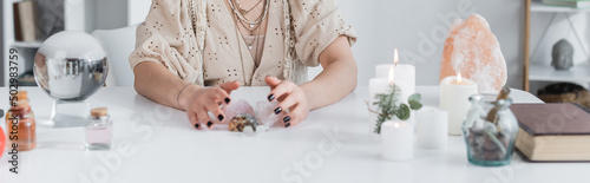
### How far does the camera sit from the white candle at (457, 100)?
199 centimeters

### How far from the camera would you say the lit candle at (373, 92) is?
199 centimeters

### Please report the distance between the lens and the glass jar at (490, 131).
176 centimeters

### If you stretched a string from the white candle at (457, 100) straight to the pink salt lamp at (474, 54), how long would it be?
28 centimeters

